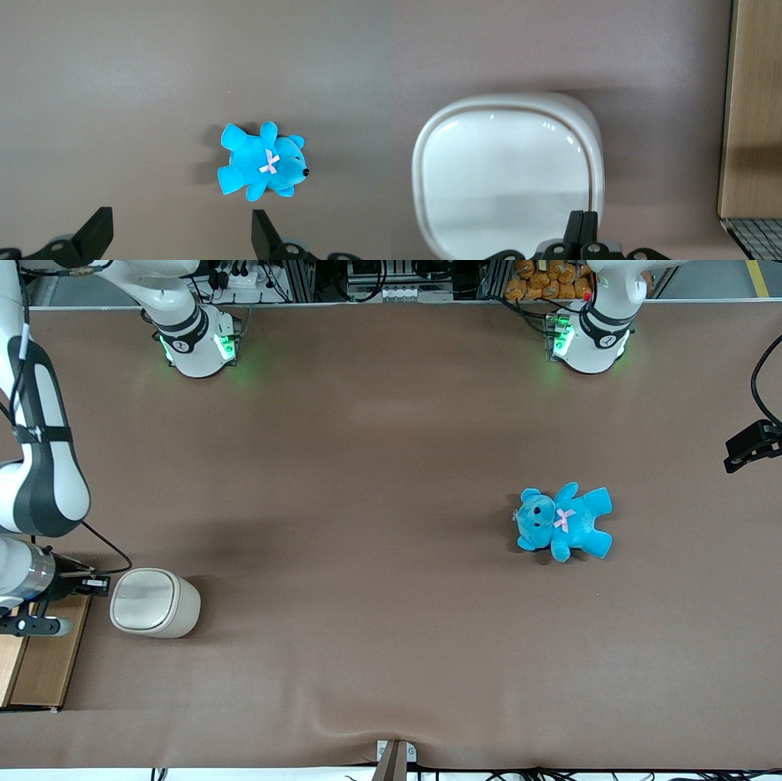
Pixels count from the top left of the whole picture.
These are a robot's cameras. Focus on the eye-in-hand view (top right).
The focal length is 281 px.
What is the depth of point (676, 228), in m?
0.325
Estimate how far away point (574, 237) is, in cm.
12.3
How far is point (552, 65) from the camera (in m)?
0.294
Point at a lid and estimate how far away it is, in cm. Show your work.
Pixel: (506, 182)
Edge pixels: (413, 193), (603, 158)
Size in pixels = sqrt((603 - 413)^2 + (193 - 158)^2) = 193 px
Real size ≈ 13.5 cm
Depth = focal length * real size / size in pixels = 281 * 13.5 / 193 = 19.7 cm
